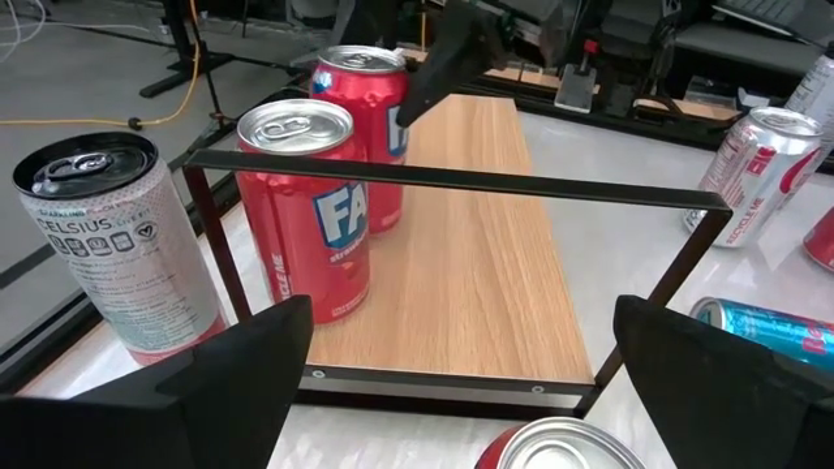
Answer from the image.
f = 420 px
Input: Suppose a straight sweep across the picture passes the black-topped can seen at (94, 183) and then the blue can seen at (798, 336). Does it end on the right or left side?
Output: right
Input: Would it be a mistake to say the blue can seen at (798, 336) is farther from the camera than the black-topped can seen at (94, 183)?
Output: no
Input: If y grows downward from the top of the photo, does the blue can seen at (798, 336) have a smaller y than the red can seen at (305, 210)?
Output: no
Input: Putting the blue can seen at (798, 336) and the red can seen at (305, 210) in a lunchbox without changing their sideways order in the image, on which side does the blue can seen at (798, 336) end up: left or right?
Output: right
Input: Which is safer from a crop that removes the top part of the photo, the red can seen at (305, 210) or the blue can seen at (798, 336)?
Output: the blue can
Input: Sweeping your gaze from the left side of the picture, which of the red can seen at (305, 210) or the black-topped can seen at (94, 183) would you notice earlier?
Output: the black-topped can
